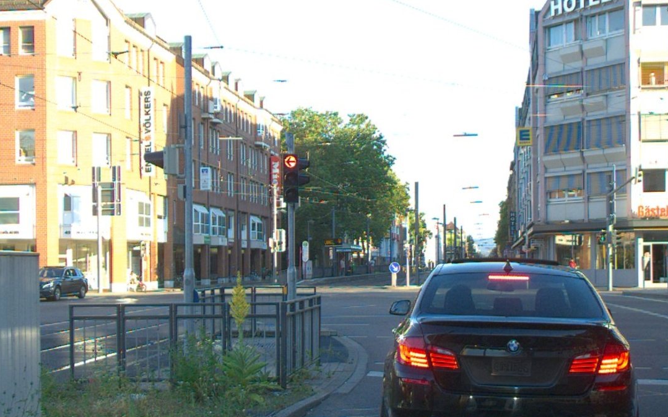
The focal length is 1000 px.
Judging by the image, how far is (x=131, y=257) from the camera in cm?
7579

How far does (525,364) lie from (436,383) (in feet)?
1.98

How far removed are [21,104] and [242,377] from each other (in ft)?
202

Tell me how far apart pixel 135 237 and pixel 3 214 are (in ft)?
28.7

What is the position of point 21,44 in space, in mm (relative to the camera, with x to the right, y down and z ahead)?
(-19633, -9787, 63379)

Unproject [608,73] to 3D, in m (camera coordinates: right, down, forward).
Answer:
(16.37, -7.67, 59.95)

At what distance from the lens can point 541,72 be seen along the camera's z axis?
63.8 m

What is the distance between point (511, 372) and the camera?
656 centimetres

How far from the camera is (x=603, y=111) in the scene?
60083mm

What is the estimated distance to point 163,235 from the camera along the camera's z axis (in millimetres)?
74084

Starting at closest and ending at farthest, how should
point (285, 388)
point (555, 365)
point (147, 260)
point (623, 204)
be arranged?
point (555, 365), point (285, 388), point (623, 204), point (147, 260)

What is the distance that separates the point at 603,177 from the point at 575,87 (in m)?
5.79

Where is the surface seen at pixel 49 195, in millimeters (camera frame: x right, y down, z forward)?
(-17818, -739, 62592)

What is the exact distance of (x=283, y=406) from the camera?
9.85 m

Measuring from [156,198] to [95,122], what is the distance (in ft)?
30.4

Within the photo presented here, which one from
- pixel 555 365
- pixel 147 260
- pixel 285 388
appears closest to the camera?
pixel 555 365

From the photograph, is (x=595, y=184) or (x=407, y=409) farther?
(x=595, y=184)

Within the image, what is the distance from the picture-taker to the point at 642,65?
60.5 m

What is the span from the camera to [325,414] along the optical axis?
9.65 m

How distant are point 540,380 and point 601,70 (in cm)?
5649

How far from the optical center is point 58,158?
63147 mm

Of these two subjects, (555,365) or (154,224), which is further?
(154,224)
